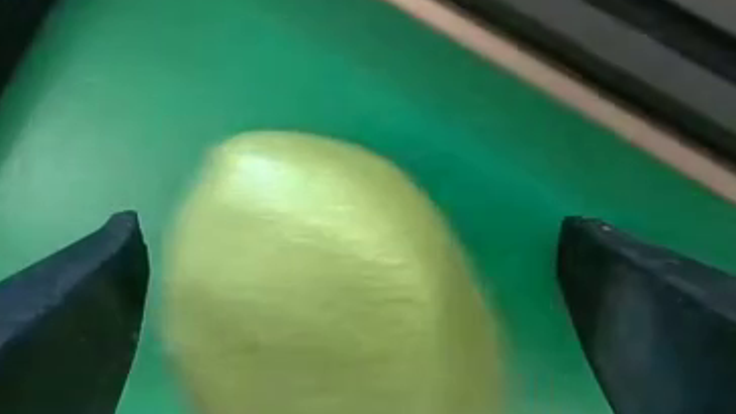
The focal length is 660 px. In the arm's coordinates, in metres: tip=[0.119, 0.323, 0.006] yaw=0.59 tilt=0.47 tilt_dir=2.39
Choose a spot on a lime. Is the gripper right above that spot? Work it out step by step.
Lime: pixel (322, 303)
Where the gripper would land: (357, 243)
Offset right in the picture ≈ -0.004 m
Offset up in the picture ≈ -0.006 m
Picture right, in the arm's axes = (cos(yaw), sin(yaw)) = (cos(0.59), sin(0.59)) = (0.831, 0.556)
Picture up, in the arm's axes = (-sin(yaw), cos(yaw)) = (-0.556, 0.831)
Move = offset right * picture right + offset up * picture up = -0.004 * (0.831, 0.556) + (-0.006) * (-0.556, 0.831) = (0.000, -0.007) m
New position = tip + move = (0.119, 0.323) + (0.000, -0.007) = (0.119, 0.316) m
Distance to move = sqrt(0.000^2 + (-0.007)^2) = 0.007 m
Lined up (within 0.02 m)? 0.007 < 0.02, so yes
